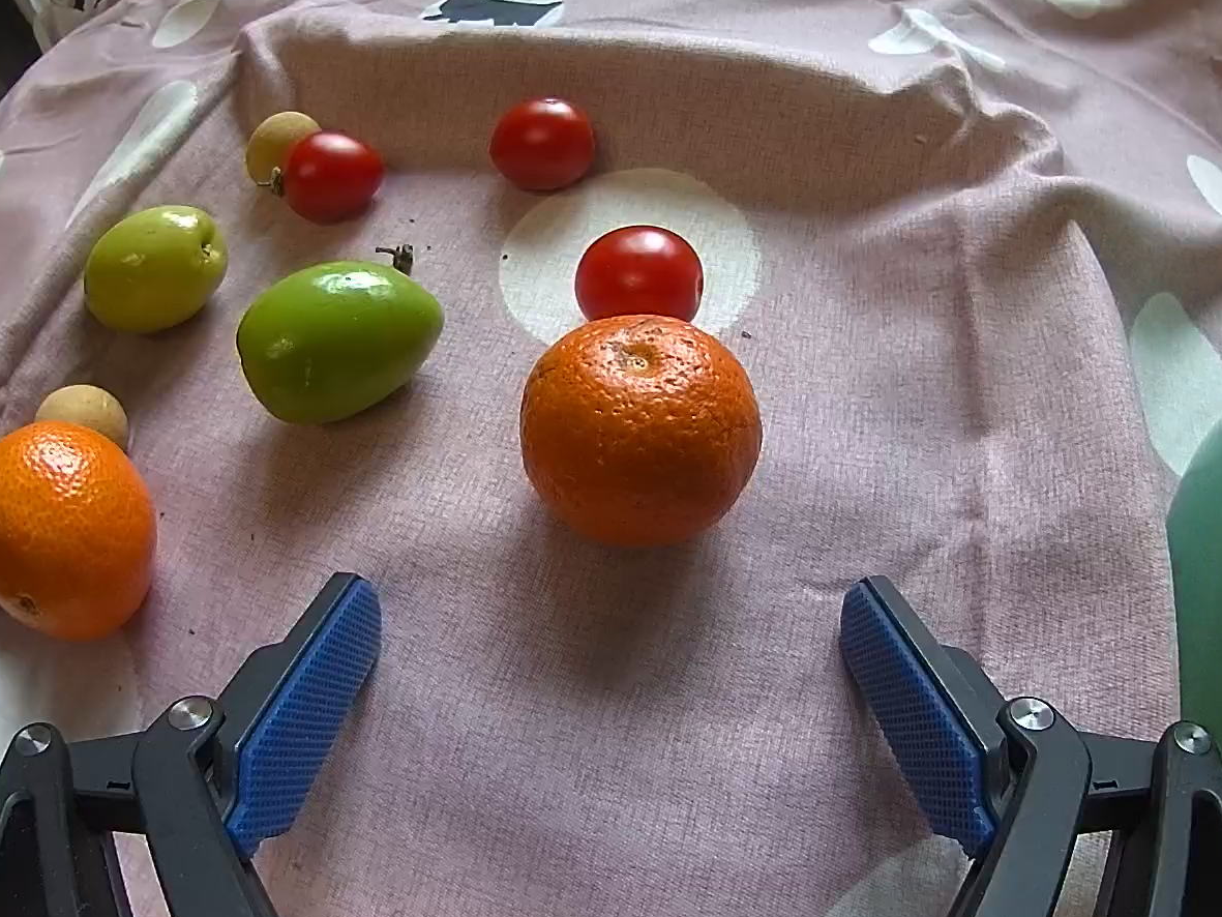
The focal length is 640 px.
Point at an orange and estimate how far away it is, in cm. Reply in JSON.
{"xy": [642, 427], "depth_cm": 9.7}
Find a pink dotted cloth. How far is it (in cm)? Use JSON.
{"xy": [930, 341], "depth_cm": 13.8}
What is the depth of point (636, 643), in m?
0.111
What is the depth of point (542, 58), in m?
0.174
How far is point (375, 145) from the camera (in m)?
0.187
